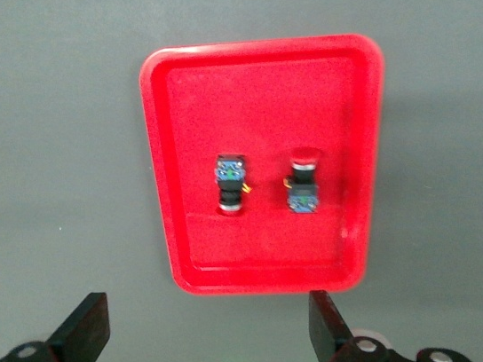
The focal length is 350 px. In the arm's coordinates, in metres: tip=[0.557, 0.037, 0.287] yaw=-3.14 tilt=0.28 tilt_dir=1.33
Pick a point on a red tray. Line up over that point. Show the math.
Red tray: at (257, 100)
Spot straight below the gripper: (238, 150)
Error right in the image ≈ 0.024 m
Error up in the image ≈ 0.062 m
Image right, in the arm's axes = (cos(yaw), sin(yaw)) = (cos(-3.14), sin(-3.14)) = (-1.000, -0.002)
Image up, in the arm's axes = (-sin(yaw), cos(yaw)) = (0.002, -1.000)
Move = error right × image right + error up × image up = 0.024 × (-1.000, -0.002) + 0.062 × (0.002, -1.000) = (-0.024, -0.062) m
Goal = tip + move = (0.557, 0.037) + (-0.024, -0.062) = (0.533, -0.025) m
Length of the move = √((-0.024)² + (-0.062)²) = 0.066 m
Already lined up (within 0.02 m)? 0.066 ≥ 0.02, so no
